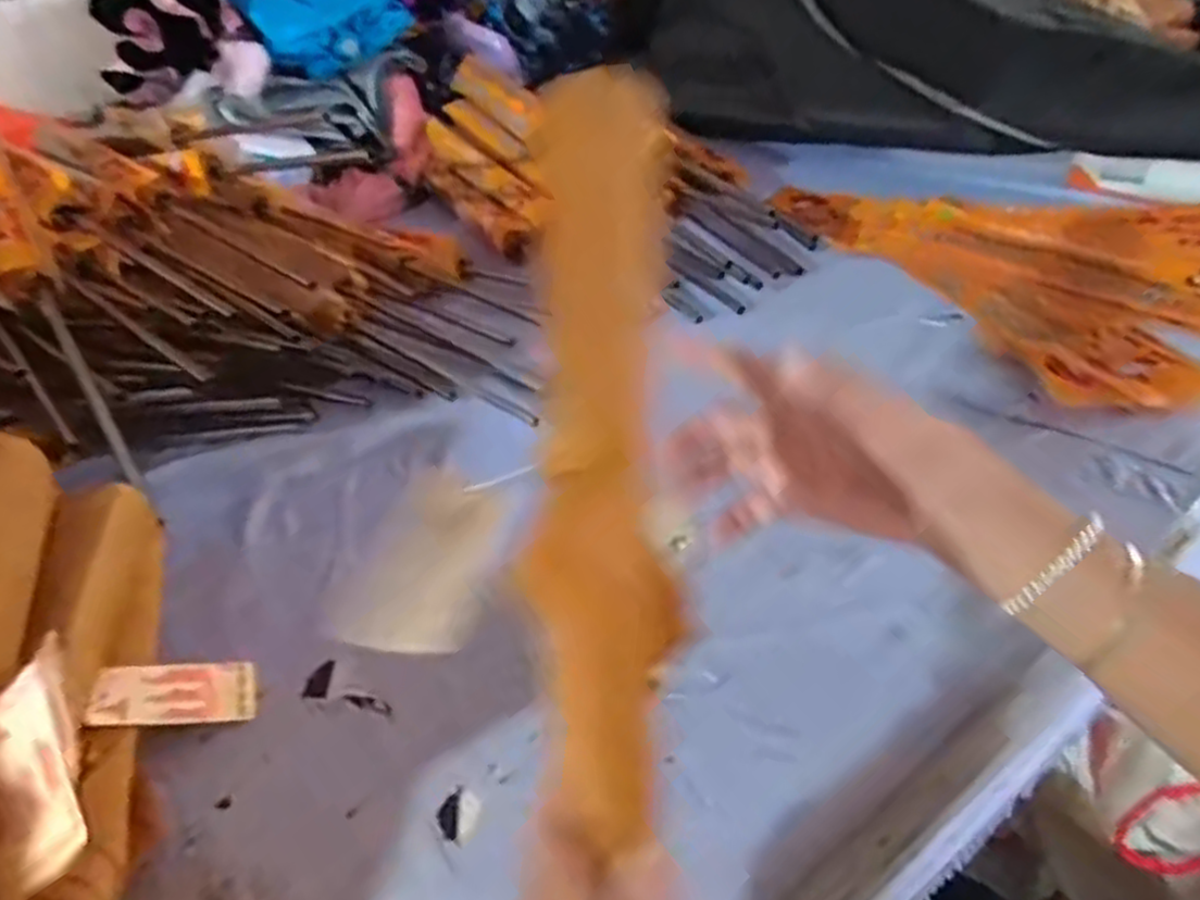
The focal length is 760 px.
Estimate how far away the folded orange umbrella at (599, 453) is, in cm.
27.4
